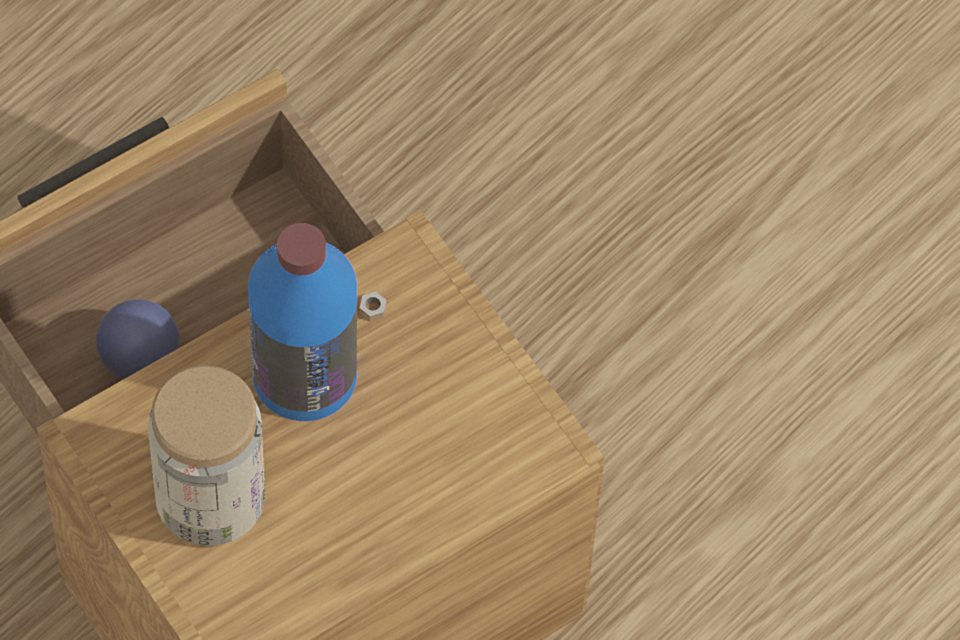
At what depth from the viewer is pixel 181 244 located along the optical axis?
2.85 meters

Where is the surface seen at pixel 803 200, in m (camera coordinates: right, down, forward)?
(0.239, -0.088, 3.034)

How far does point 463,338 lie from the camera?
2699 mm

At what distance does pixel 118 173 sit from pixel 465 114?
380 mm

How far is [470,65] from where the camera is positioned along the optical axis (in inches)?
121.26

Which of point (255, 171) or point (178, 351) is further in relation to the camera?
point (255, 171)

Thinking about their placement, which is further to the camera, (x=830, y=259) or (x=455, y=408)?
(x=830, y=259)

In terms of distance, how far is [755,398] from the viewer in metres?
2.96

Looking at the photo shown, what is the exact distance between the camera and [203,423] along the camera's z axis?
99.24 inches

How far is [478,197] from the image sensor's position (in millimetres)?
3028

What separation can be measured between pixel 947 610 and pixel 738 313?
273 millimetres

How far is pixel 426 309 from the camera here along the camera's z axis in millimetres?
2708

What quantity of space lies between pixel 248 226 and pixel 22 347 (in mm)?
181

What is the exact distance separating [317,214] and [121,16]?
315mm

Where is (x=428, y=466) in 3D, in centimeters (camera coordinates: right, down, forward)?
(-3.3, 9.5, 265.5)

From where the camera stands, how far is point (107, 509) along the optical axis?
263.5 centimetres

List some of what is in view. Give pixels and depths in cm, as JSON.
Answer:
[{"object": "jar", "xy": [207, 455], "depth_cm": 251.1}, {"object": "ball", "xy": [135, 336], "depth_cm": 275.9}]

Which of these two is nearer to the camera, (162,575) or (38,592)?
(162,575)
